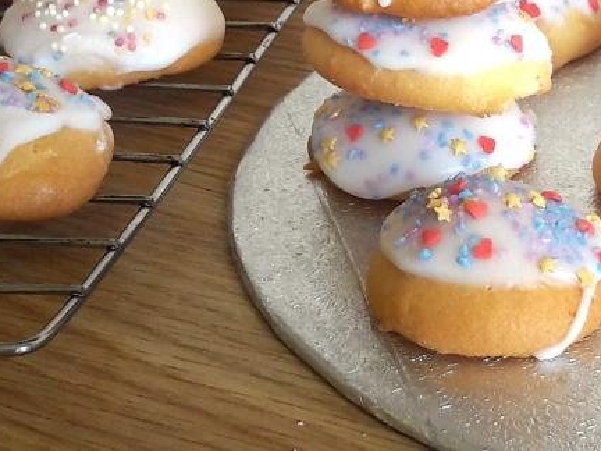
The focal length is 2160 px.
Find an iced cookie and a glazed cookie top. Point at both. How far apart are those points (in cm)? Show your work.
Iced cookie: at (489, 270), depth ~ 48.6 cm
Glazed cookie top: at (436, 38), depth ~ 52.8 cm
Offset in the image plane ~ 5.4 cm
Depth offset = 52.8 - 48.6 = 4.2 cm
Total distance = sqrt(offset in the image plane**2 + depth offset**2) = sqrt(5.4**2 + 4.2**2) = 6.8 cm
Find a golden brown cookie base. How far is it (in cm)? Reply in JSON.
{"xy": [423, 84], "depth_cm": 52.8}
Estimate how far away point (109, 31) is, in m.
0.605
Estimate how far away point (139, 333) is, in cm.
49.5
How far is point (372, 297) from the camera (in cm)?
50.0
